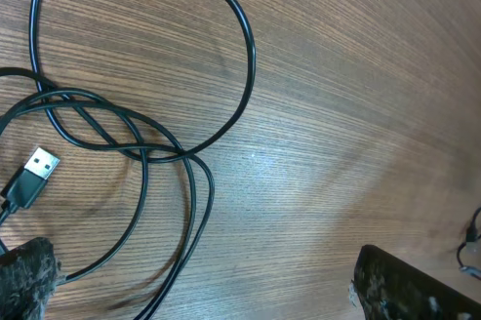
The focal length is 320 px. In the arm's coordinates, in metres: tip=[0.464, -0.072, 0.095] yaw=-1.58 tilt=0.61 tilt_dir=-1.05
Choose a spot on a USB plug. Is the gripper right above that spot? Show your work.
USB plug: at (20, 192)
Going straight down, the gripper lands at: (112, 176)
Error right in the image ≈ -0.047 m
Error up in the image ≈ 0.000 m
Image right, in the arm's axes = (cos(yaw), sin(yaw)) = (cos(-1.58), sin(-1.58)) = (-0.009, -1.000)
Image up, in the arm's axes = (-sin(yaw), cos(yaw)) = (1.000, -0.009)
Move = error right · image right + error up · image up = -0.047 · (-0.009, -1.000) + 0.000 · (1.000, -0.009) = (0.000, 0.047) m
Target = tip + move = (0.464, -0.072) + (0.000, 0.047) = (0.464, -0.025) m
Distance to move = √(0.000² + 0.047²) = 0.047 m
Lined up (within 0.02 m)? 0.047 ≥ 0.02, so no
